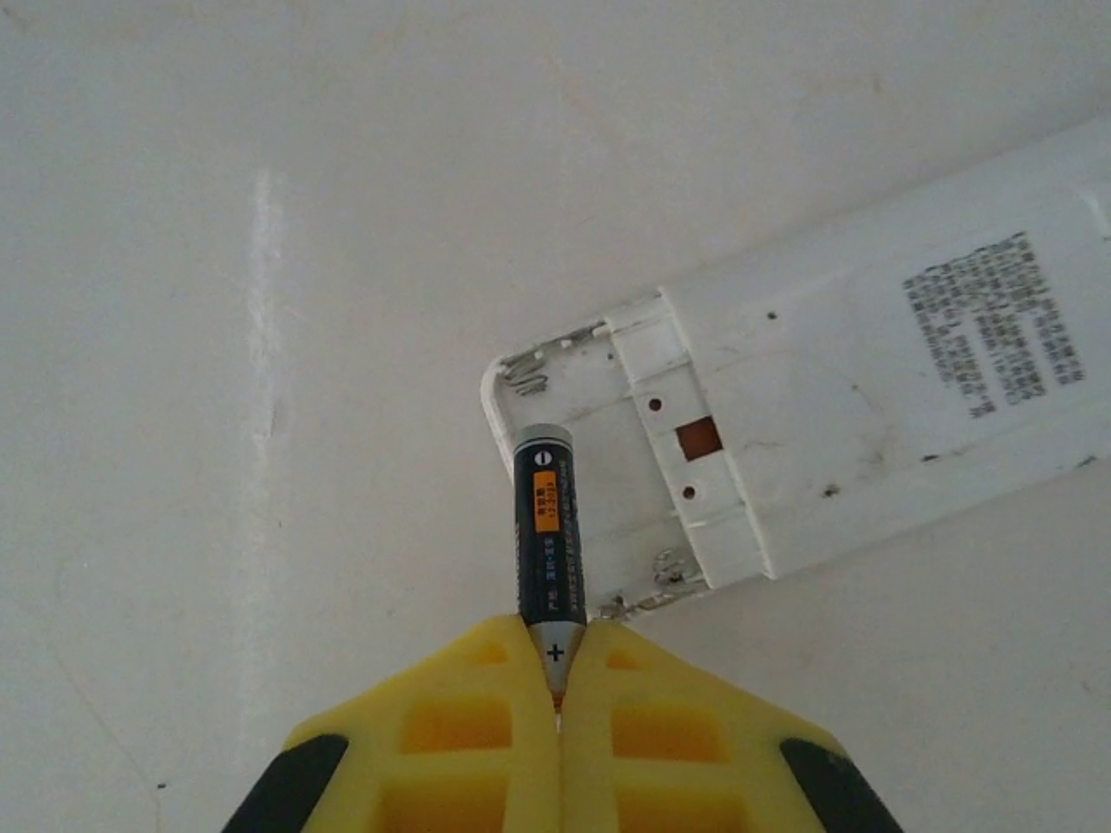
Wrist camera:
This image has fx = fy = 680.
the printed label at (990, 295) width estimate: 20 mm.
